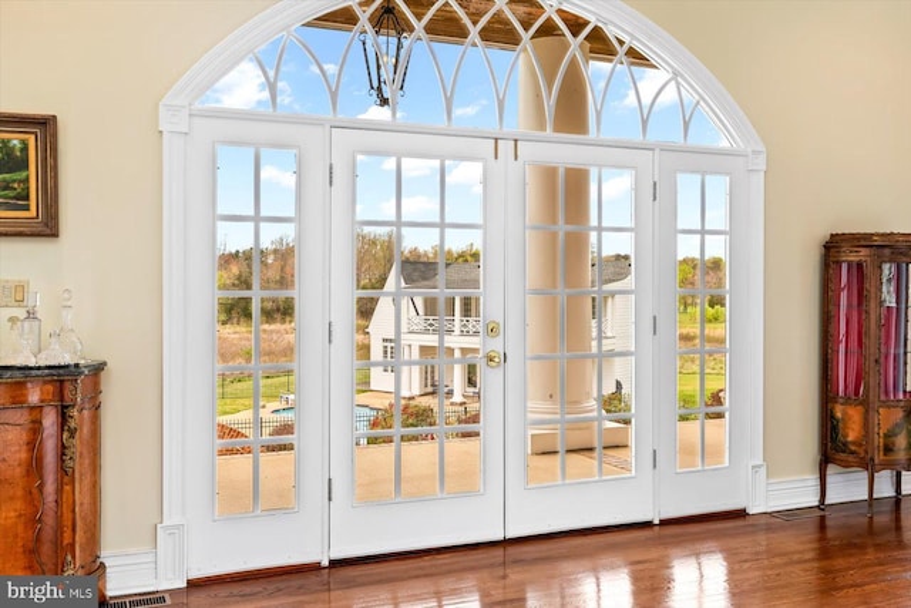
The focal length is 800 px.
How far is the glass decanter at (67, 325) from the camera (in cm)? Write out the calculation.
Edges: (63, 289), (77, 362)
True span ≈ 30.8 cm
Span in the image = sqrt((77 - 63)^2 + (362 - 289)^2) = 74 px
Depth = focal length * true span / span in the image = 800 * 30.8 / 74 = 333.0 cm
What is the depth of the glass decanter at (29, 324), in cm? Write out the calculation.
Edges: (33, 292), (33, 356)
True span ≈ 26.4 cm
Span in the image = 356 - 292 = 64 px
Depth = focal length * true span / span in the image = 800 * 26.4 / 64 = 330.0 cm
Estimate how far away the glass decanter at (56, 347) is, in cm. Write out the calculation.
Edges: (36, 359), (71, 359)
True span ≈ 14.1 cm
Span in the image = 71 - 36 = 35 px
Depth = focal length * true span / span in the image = 800 * 14.1 / 35 = 322.3 cm
